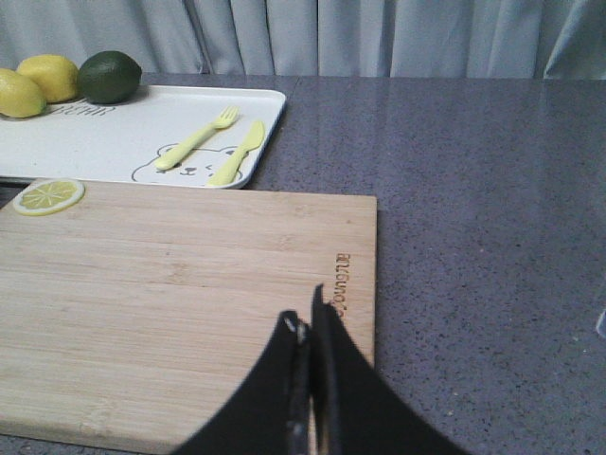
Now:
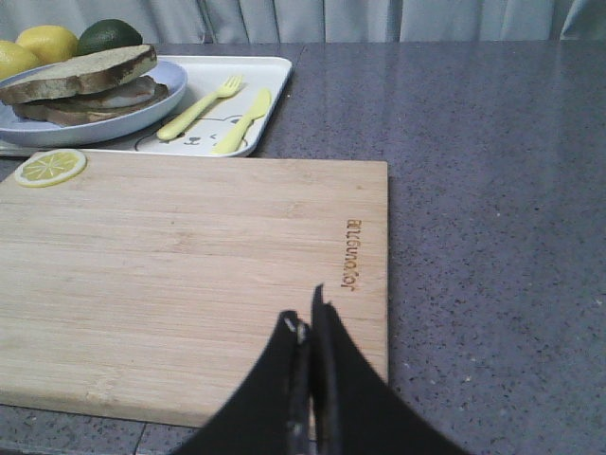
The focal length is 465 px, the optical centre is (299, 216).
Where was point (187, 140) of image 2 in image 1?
[183, 171]
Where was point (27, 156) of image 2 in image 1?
[27, 184]
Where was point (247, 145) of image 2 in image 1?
[242, 177]
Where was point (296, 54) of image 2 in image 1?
[290, 87]
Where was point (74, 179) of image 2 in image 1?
[72, 208]
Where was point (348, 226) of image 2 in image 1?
[338, 259]
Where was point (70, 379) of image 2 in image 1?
[65, 410]
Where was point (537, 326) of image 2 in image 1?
[517, 361]
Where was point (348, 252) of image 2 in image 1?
[338, 286]
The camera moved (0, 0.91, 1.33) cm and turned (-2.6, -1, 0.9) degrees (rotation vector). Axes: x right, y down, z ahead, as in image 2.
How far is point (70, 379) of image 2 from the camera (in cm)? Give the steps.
Match in image 1: (65, 410)
Lens distortion: small
Without the rotation = (65, 410) rotated by (2.6, 1, -0.9) degrees = (82, 388)
Disparity in x = 82 - 70 = 12 px
Pixels from centre = 82 - 299 = -217 px
Depth = (focal length · move right - pixels from centre · move ahead) / disparity = (465 · 0 - (-217) · 1.33) / 12 = (0 - (-288.61)) / 12 = 288.61 / 12 = 24.1 cm
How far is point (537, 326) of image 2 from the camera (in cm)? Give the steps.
Match in image 1: (517, 361)
Lens distortion: small
Without the rotation = (517, 361) rotated by (2.6, 1, -0.9) degrees = (526, 336)
Disparity in x = 526 - 537 = -11 px
Pixels from centre = 526 - 299 = 227 px
Depth = (focal length · move right - pixels from centre · move ahead) / disparity = (465 · 0 - 227 · 1.33) / (-11) = (0 - 301.91) / (-11) = -301.91 / (-11) = 27.4 cm
